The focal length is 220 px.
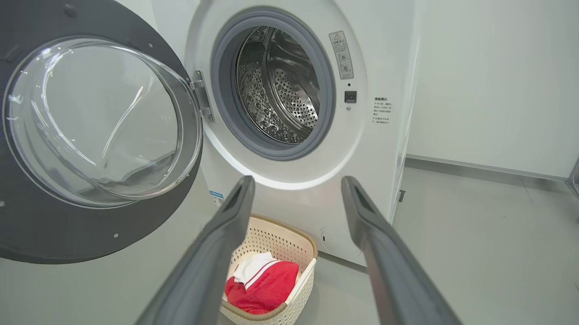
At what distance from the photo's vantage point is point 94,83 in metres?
0.420

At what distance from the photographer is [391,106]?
382mm

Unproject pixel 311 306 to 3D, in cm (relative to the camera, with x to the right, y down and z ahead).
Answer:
(6.0, 32.1, 56.0)

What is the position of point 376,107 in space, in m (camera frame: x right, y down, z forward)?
(0.158, -0.132, 0.394)

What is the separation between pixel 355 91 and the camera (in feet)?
1.355

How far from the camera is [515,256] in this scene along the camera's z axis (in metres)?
0.599

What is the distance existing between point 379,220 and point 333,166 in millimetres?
433

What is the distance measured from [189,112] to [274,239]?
1.383 feet

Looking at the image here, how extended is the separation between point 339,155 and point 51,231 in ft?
1.708

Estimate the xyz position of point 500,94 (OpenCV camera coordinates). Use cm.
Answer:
(73.8, -30.2, 73.3)

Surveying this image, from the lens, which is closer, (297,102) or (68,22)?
(68,22)

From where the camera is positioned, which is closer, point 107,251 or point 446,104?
point 107,251

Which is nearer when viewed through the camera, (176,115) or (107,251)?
(107,251)

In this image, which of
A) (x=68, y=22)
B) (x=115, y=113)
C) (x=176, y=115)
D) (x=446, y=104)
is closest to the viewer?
(x=68, y=22)

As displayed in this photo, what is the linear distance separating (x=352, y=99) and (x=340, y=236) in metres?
0.350

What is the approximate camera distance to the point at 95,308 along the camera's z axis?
604 mm

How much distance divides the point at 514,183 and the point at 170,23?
52.46 inches

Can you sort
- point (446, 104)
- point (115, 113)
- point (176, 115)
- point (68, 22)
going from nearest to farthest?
point (68, 22) < point (115, 113) < point (176, 115) < point (446, 104)

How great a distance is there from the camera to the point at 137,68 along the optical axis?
18.39 inches

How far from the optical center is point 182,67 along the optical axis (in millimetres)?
543

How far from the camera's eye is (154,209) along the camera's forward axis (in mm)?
482

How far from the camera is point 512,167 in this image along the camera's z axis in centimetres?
82.5

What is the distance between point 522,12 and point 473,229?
68.3 cm
